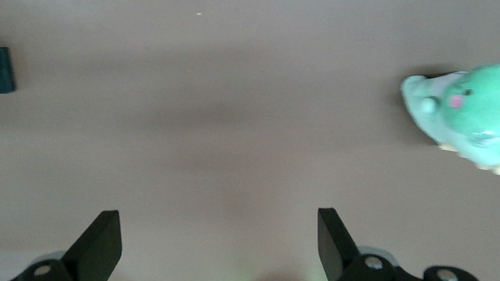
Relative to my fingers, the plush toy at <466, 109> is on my right.
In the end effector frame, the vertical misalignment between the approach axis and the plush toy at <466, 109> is 14 mm up.
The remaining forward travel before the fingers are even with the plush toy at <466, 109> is 229 mm.
